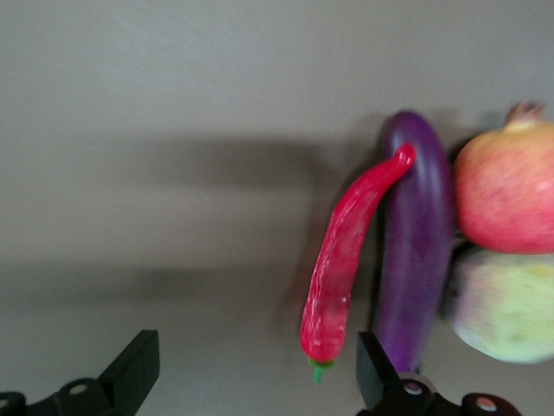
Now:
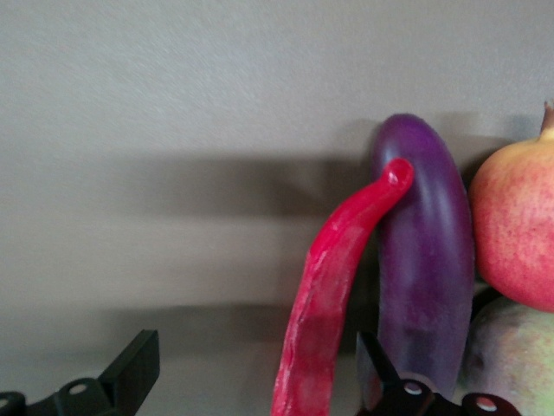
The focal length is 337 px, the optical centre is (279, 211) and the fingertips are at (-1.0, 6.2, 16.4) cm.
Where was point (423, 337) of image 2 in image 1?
[416, 271]
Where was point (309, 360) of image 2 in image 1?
[332, 293]
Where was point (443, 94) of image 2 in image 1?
[436, 94]
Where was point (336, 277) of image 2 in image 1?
[354, 230]
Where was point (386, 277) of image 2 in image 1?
[391, 229]
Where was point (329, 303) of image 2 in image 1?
[348, 250]
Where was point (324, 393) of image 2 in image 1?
[342, 317]
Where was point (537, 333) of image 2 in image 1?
[494, 267]
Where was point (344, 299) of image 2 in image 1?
[359, 247]
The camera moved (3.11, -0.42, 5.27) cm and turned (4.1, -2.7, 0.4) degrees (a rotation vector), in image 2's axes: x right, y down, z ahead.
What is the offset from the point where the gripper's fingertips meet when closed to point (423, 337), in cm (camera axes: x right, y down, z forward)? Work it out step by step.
Same point in image 1: (416, 271)
Lens distortion: small
Without the rotation = (416, 271) rotated by (-4.1, 2.7, -0.4) degrees = (438, 297)
Shift in y = 297 - 337 = -40 px
Pixels from centre = 297 - 211 = 86 px
Depth = (focal length * move down - pixels from centre * move ahead) / shift = (337 * (-0.42) - 86 * 5.27) / (-40) = (-141.54 - 453.22) / (-40) = -594.76 / (-40) = 14.9 cm
Right of the camera = (x - centre x) * depth / focal length = (423 - 279) * 14.9 / 337 = 6.4 cm
Down from the camera = (y - centre y) * depth / focal length = (337 - 211) * 14.9 / 337 = 5.6 cm
Offset = (right, down, depth) - fingertips = (6.4, 5.6, 14.9) - (-1.0, 6.2, 16.4) = (7.4, -0.6, -1.5) cm
Between the fingers? no
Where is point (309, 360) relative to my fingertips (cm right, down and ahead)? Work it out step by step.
Same point in image 1: (332, 293)
Lens distortion: small
Without the rotation = (332, 293) rotated by (-4.1, 2.7, -0.4) degrees = (350, 319)
Shift in x = 350 - 309 = 41 px
Pixels from centre = 350 - 279 = 71 px
Depth = (focal length * move right - pixels from centre * move ahead) / shift = (337 * 3.11 - 71 * 5.27) / 41 = (1048.07 - 374.17) / 41 = 673.9 / 41 = 16.4 cm
Right of the camera = (x - centre x) * depth / focal length = (309 - 279) * 16.4 / 337 = 1.5 cm
Down from the camera = (y - centre y) * depth / focal length = (360 - 211) * 16.4 / 337 = 7.3 cm
Offset = (right, down, depth) - fingertips = (1.5, 7.3, 16.4) - (-1.0, 6.2, 16.4) = (2.5, 1.1, 0.0) cm
Between the fingers? maybe
